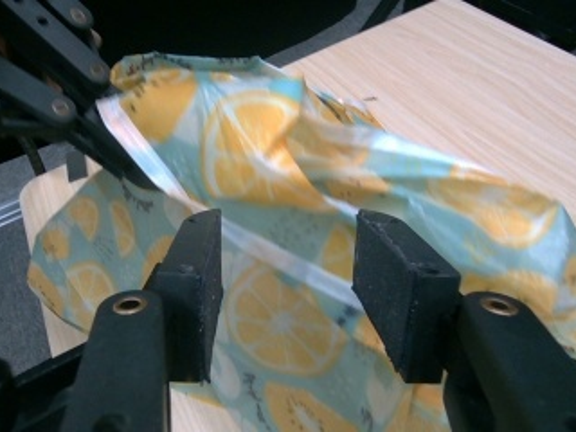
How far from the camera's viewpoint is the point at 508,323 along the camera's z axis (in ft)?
0.216

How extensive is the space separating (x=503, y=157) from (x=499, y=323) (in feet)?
1.186

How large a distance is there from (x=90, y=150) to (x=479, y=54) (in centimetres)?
47.2

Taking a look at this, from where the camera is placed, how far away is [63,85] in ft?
0.474

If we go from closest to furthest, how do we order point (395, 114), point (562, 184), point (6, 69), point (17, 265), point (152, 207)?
point (6, 69)
point (152, 207)
point (562, 184)
point (395, 114)
point (17, 265)

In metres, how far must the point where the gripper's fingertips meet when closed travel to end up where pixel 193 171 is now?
0.052

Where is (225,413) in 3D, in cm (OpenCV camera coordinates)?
(-4.2, 13.4, 26.2)

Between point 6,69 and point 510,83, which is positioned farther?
point 510,83

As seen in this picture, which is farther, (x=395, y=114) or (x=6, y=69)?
(x=395, y=114)

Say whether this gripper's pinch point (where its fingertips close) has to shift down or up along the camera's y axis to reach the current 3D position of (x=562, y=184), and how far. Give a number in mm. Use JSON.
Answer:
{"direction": "up", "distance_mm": 34}

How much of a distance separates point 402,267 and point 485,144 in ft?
1.184

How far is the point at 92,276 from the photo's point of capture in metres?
0.228

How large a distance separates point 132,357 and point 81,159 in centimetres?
42.5

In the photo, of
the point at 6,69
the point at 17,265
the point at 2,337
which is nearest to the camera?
the point at 6,69

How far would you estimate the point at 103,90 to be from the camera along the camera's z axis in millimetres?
141

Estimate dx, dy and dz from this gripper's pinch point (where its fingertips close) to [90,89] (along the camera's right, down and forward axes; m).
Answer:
(-0.072, -0.054, 0.026)

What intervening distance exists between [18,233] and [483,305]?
1.395 metres

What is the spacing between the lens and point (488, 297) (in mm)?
73

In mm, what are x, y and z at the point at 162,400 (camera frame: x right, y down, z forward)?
(-16, 23, 47)

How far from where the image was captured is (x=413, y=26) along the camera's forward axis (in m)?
0.513

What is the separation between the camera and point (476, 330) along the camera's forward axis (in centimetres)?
6.5

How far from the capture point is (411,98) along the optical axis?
1.428ft

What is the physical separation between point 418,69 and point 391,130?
0.108 meters

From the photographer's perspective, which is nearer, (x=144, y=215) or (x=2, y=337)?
(x=144, y=215)

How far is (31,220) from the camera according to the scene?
371mm

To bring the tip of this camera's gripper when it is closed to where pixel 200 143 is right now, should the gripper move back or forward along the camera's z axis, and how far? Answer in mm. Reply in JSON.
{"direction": "forward", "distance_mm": 30}

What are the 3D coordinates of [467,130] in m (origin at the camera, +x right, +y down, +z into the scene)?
(0.176, -0.085, 0.402)
